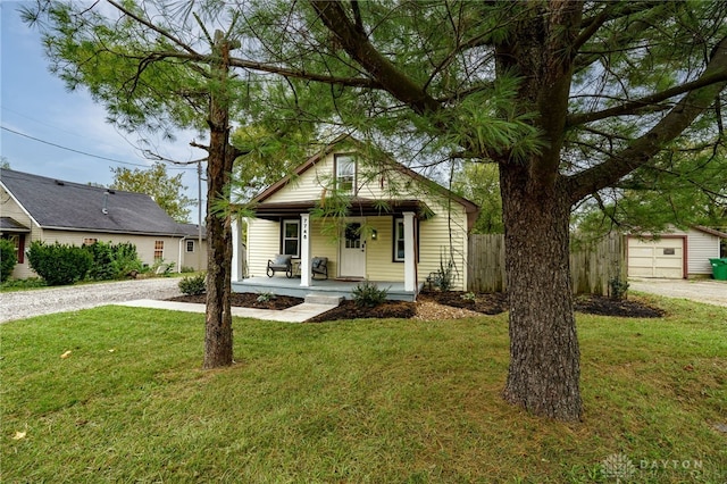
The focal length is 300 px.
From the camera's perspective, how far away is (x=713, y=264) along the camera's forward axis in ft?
44.9

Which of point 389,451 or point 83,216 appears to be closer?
point 389,451

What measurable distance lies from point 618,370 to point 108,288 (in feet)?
46.1

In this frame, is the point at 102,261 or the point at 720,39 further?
the point at 102,261

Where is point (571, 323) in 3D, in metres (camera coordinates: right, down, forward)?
(1.60, 0.62, 2.29)

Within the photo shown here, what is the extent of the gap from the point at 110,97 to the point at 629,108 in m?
4.54

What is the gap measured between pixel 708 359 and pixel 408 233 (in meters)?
5.32

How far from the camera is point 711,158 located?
219 centimetres

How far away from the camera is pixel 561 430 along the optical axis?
2.11 m

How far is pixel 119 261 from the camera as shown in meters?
13.9

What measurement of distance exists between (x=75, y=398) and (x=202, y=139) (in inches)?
126

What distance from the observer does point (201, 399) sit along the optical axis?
2641 millimetres

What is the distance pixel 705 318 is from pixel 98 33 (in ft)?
32.9

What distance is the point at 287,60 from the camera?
2152 millimetres

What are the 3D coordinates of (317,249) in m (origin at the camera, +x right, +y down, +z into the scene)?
(-1.64, 0.26, 10.59)

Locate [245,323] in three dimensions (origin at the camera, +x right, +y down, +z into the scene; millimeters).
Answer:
(-2144, 1481, 5426)

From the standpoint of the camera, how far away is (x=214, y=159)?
3.21 meters

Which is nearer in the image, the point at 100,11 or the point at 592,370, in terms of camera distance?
the point at 100,11

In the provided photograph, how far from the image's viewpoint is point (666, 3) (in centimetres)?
153

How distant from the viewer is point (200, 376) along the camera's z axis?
3.11 meters

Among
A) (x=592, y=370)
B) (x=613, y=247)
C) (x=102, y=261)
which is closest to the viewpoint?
(x=592, y=370)

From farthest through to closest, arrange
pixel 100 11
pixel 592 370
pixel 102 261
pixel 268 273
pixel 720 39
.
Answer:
1. pixel 102 261
2. pixel 268 273
3. pixel 592 370
4. pixel 100 11
5. pixel 720 39

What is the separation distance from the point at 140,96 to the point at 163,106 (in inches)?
10.2
